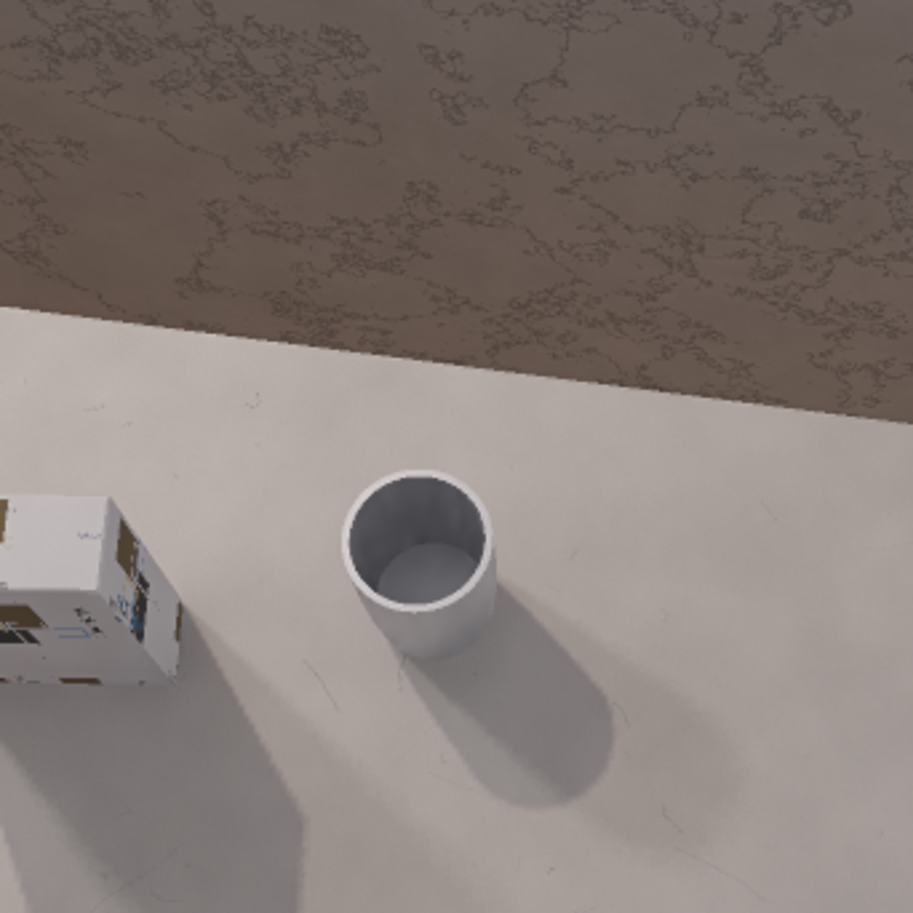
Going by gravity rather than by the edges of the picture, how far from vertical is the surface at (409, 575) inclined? 90 deg
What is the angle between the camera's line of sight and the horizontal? 68 deg
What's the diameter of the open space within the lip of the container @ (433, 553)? 3.8 cm
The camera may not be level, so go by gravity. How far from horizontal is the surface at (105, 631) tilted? 90 deg
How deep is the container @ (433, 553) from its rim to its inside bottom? 5.2 cm
